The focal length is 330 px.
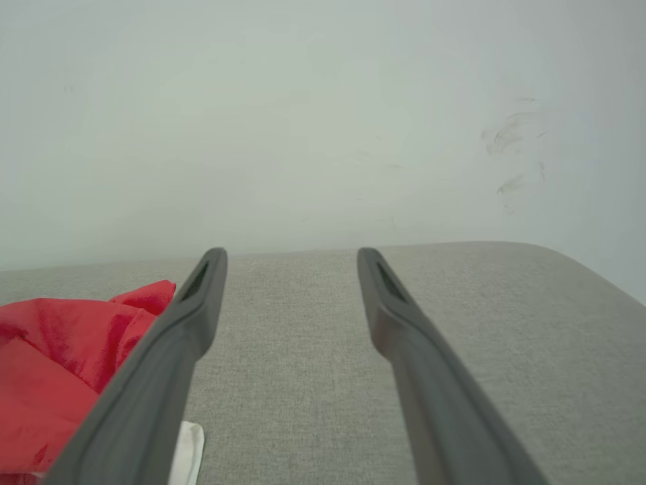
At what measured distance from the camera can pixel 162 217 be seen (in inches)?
24.07

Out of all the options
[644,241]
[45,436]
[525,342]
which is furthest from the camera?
[644,241]

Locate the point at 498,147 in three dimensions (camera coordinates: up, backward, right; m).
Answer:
(0.164, -0.591, 0.300)

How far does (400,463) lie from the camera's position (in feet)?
0.66

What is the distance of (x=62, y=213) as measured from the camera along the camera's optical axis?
59.7cm

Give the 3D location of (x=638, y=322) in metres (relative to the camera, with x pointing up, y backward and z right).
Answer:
(-0.074, -0.321, 0.292)

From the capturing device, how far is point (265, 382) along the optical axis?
0.25 metres

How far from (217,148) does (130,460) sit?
1.885 ft

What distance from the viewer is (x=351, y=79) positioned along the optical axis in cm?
53.3

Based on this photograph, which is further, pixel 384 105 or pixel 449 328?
pixel 384 105

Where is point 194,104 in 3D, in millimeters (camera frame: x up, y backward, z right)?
(235, -531, -218)

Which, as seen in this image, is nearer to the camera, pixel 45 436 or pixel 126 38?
pixel 45 436

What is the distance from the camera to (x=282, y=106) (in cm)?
54.2

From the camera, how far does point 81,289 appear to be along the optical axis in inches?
14.86

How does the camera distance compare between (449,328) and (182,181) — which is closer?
(449,328)

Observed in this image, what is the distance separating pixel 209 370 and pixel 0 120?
0.65 m

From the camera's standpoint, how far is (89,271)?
432mm

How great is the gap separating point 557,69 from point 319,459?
0.65 metres

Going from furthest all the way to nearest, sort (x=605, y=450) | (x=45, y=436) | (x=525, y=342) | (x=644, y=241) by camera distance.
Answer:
(x=644, y=241) > (x=525, y=342) > (x=605, y=450) > (x=45, y=436)

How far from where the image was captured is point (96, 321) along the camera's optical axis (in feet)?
0.81

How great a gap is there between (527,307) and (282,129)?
1.420 ft

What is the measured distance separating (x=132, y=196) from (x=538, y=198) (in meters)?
0.76
